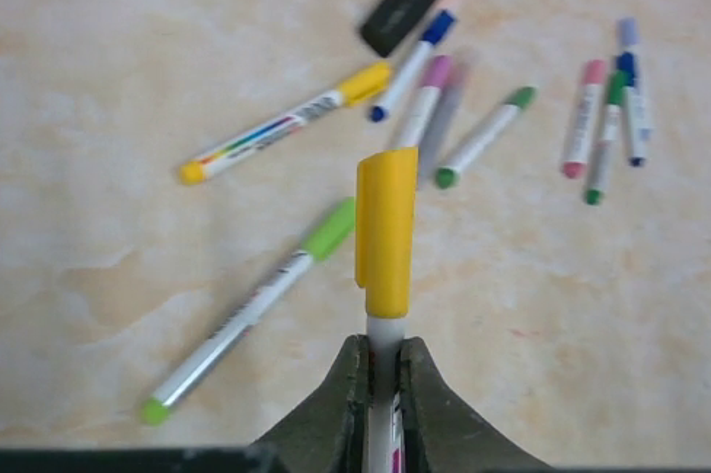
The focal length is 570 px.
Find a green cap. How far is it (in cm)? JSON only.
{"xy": [337, 227], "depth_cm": 27.8}
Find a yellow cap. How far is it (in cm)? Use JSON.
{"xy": [388, 172], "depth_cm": 12.9}
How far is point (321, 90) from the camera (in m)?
0.307
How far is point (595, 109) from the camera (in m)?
0.450
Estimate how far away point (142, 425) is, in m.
0.219
